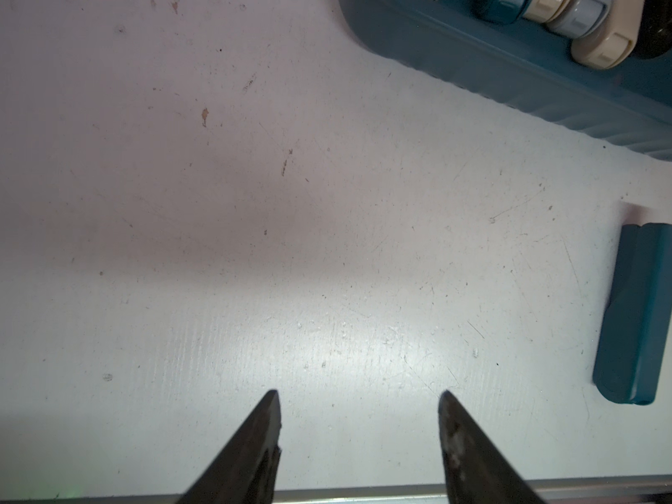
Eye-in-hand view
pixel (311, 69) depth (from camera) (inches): 8
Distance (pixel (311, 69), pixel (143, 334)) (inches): 8
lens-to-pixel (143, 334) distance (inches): 7
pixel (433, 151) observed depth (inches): 8
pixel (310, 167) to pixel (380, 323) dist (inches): 5
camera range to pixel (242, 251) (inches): 8
